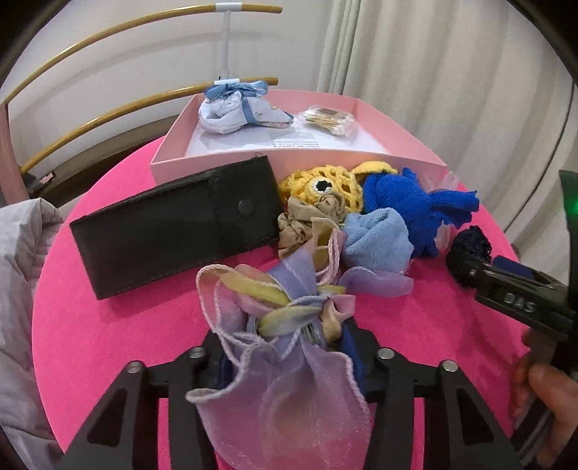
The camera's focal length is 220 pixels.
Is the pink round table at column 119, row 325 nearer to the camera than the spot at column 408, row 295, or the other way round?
The nearer one is the pink round table at column 119, row 325.
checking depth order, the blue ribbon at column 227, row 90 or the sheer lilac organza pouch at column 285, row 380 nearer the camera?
The sheer lilac organza pouch is in front.
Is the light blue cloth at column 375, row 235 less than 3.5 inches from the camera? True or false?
false
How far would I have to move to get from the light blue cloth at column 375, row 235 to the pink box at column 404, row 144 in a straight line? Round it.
Roughly 8 inches in a straight line.
